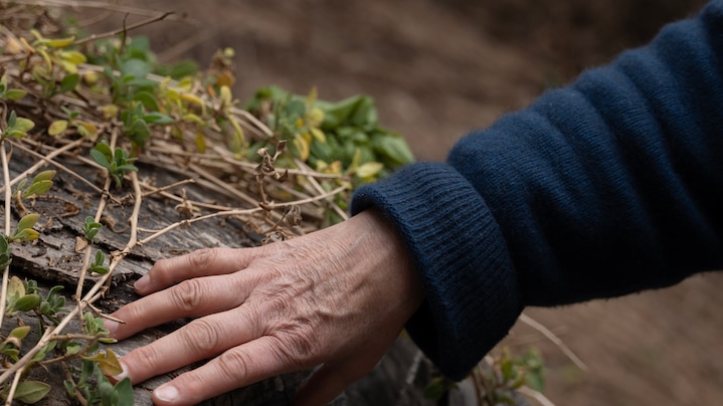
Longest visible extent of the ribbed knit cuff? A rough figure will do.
About 11cm.

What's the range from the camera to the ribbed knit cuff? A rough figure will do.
About 62cm.

